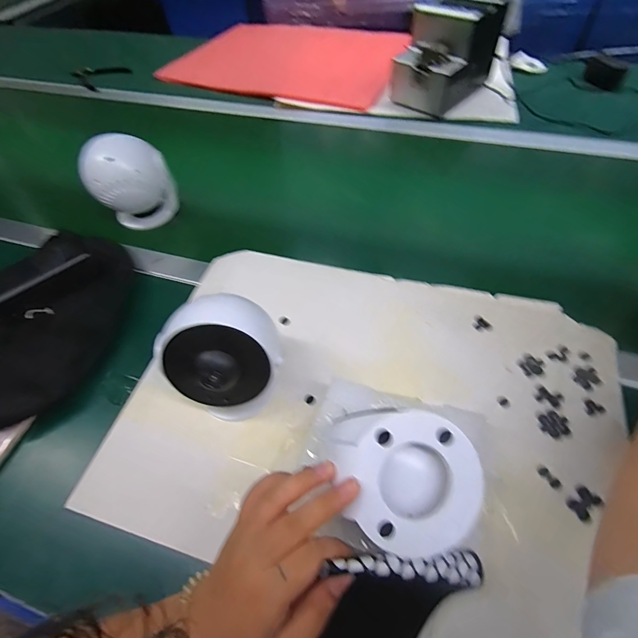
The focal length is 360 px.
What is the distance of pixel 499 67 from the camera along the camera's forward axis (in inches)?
30.78

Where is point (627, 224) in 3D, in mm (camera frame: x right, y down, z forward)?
(847, -258, 1000)

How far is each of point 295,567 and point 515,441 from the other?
0.249 metres

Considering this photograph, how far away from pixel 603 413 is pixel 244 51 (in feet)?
3.675

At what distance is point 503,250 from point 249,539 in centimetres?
116.7

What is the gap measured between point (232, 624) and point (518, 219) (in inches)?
47.48

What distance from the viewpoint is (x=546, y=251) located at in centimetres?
110.5

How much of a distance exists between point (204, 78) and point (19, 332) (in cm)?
81.5

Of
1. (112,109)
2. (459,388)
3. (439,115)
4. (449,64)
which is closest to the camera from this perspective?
(459,388)

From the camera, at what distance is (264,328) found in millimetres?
330

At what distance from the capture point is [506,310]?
0.429m

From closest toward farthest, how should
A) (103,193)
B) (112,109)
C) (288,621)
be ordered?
1. (288,621)
2. (103,193)
3. (112,109)

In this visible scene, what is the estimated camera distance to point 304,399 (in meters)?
0.387

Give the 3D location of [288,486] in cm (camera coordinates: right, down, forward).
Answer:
(-1.9, 10.6, 23.2)

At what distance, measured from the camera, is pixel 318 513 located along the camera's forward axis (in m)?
0.216

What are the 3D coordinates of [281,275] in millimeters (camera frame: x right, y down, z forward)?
(-50, -58, 484)

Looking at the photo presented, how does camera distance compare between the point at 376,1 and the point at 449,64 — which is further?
the point at 376,1

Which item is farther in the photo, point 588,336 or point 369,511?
point 588,336

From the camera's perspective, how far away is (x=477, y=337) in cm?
41.9

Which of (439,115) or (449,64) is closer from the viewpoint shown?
(449,64)

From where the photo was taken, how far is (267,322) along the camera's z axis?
334 mm

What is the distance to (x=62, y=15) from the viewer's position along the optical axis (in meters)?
1.609

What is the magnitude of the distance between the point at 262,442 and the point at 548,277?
3.630 feet
